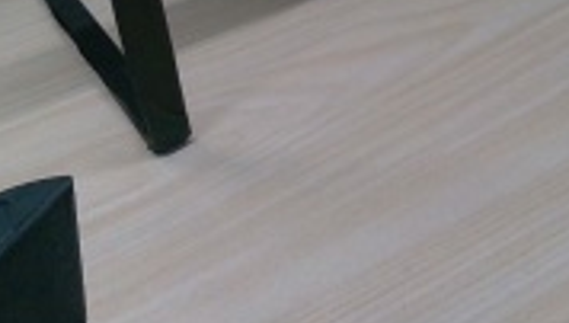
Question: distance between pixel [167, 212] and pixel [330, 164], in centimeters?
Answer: 5.3cm.

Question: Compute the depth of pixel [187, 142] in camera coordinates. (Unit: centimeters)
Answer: 23.8cm.

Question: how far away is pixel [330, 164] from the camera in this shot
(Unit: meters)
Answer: 0.220m.

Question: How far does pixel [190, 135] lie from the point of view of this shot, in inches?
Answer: 9.2in.

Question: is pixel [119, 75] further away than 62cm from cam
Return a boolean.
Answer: False

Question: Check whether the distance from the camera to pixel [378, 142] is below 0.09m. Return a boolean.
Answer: False

